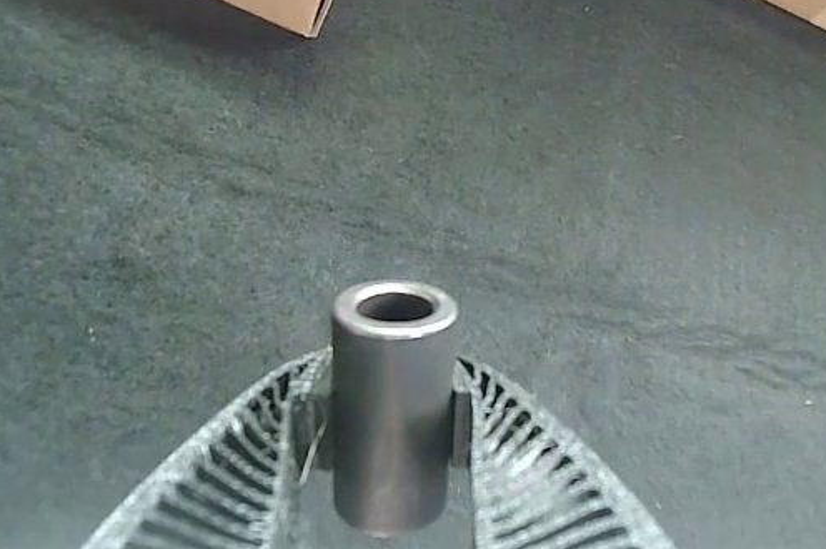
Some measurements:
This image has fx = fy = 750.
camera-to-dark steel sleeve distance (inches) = 4
